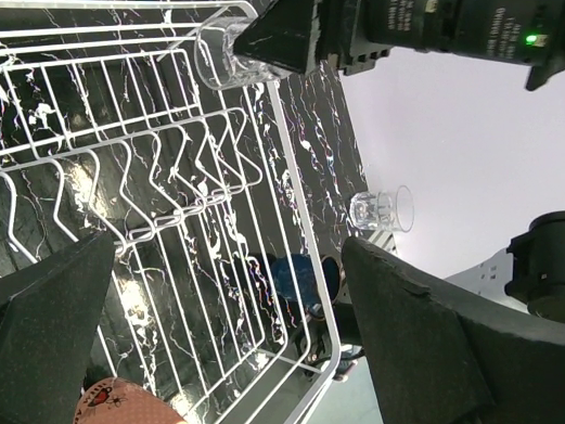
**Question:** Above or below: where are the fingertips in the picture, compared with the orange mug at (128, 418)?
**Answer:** above

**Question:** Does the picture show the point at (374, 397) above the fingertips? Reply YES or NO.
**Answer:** NO

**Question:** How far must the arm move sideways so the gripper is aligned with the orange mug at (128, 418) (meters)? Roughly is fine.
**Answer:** left 0.07

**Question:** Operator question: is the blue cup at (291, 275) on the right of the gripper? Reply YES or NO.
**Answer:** YES

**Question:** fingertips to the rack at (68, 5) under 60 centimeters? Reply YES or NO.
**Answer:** YES

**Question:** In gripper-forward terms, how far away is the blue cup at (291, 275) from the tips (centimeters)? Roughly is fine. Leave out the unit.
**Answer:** 20

